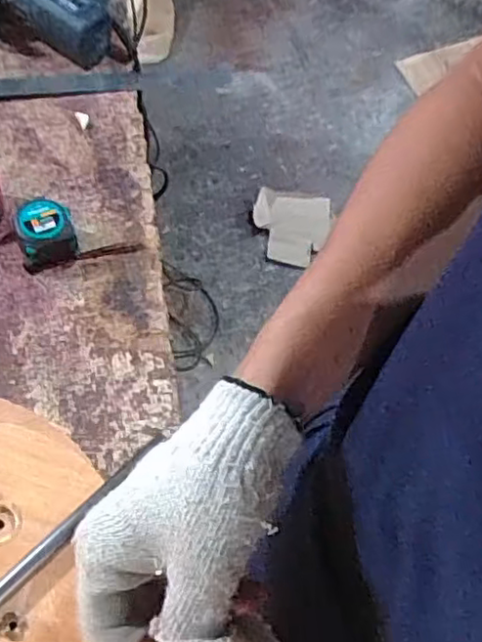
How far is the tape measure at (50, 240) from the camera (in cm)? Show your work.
Edges: (35, 198), (55, 266)
Physical span: about 7.6 cm
Apparent span = sqrt((55 - 35)^2 + (266 - 198)^2) = 71 px
Focal length: about 640 px
Distance from the camera = focal length * physical span / apparent span = 640 * 7.6 / 71 = 68.5 cm
